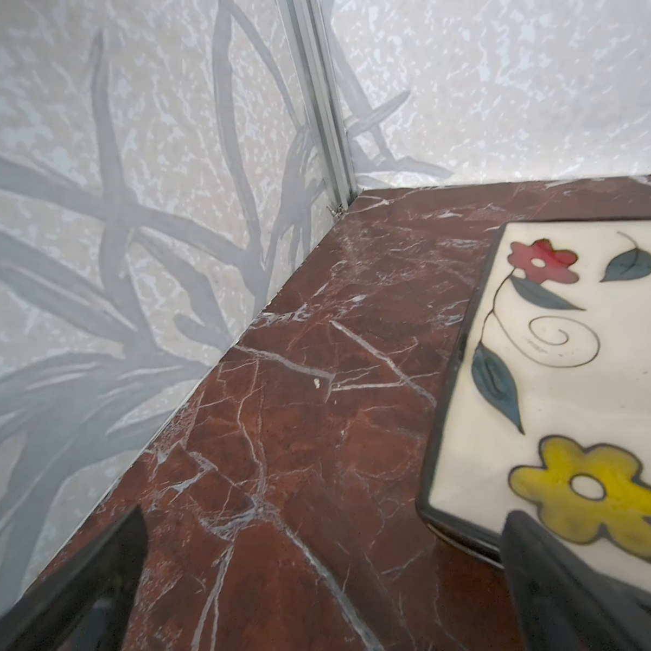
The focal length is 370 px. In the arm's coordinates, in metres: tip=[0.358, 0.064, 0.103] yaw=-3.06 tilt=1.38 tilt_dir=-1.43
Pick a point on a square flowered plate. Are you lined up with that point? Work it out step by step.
Square flowered plate: at (643, 410)
Going straight down, the gripper lands at: (377, 644)
Error right in the picture ≈ 0.126 m
Error up in the picture ≈ 0.056 m
Picture right, in the arm's axes = (cos(yaw), sin(yaw)) = (cos(-3.06), sin(-3.06)) = (-0.997, -0.082)
Picture up, in the arm's axes = (-sin(yaw), cos(yaw)) = (0.082, -0.997)
Move = error right · picture right + error up · picture up = 0.126 · (-0.997, -0.082) + 0.056 · (0.082, -0.997) = (-0.121, -0.066) m
New position = tip + move = (0.358, 0.064) + (-0.121, -0.066) = (0.237, -0.002) m
Length of the move = √((-0.121)² + (-0.066)²) = 0.138 m
Lined up (within 0.02 m)? 0.138 ≥ 0.02, so no
